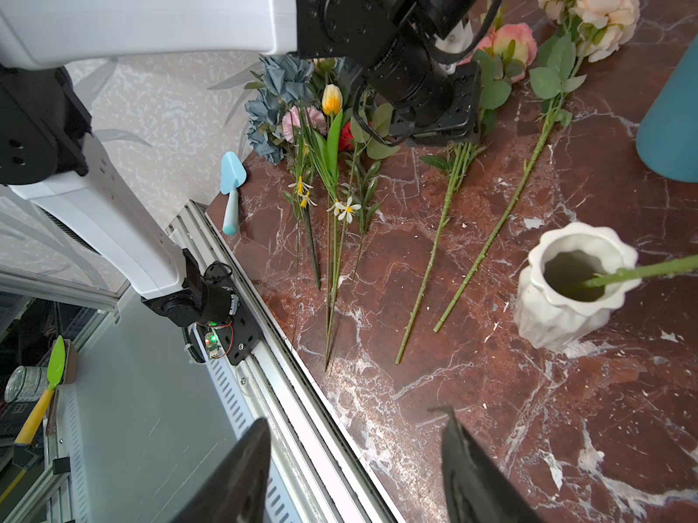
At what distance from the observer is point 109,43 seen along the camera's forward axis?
18.6cm

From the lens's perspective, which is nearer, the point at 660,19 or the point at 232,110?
the point at 660,19

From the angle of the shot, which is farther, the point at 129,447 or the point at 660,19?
the point at 129,447

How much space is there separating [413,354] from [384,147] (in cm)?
30.6

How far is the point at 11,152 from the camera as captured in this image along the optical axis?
20.0 centimetres

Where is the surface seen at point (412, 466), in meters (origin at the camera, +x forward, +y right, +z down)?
(0.331, 0.073, 0.218)

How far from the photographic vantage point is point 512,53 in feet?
1.296

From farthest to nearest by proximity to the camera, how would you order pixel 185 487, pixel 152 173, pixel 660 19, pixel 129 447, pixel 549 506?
pixel 152 173 > pixel 129 447 > pixel 185 487 > pixel 660 19 > pixel 549 506

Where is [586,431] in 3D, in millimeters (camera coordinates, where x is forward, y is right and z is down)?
(274, 227, 151)

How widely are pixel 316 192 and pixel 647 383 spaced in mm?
483

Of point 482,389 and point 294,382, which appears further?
point 294,382

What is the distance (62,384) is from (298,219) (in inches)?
26.70

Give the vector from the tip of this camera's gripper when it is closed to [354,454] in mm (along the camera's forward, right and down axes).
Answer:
(273, 4, 175)

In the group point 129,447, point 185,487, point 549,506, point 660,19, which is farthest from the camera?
point 129,447

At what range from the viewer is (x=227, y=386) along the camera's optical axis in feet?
1.578

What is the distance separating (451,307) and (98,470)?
27.57 inches

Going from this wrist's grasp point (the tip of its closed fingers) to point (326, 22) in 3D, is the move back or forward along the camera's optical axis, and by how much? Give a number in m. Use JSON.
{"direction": "forward", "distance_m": 0.114}

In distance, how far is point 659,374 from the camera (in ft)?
0.868

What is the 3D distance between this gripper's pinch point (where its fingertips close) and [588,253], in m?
0.175

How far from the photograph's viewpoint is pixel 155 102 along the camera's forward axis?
1.887 ft

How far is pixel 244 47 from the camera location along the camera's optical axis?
0.693 feet

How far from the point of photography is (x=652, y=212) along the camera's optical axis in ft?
0.999

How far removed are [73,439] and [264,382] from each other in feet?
1.661

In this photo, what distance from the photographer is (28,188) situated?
231 mm

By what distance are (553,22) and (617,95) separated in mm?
159

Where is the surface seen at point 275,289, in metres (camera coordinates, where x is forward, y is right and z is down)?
(0.507, -0.127, 0.044)

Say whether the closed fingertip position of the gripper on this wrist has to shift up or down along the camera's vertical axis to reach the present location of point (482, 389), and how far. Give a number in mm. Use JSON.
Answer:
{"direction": "down", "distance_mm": 82}
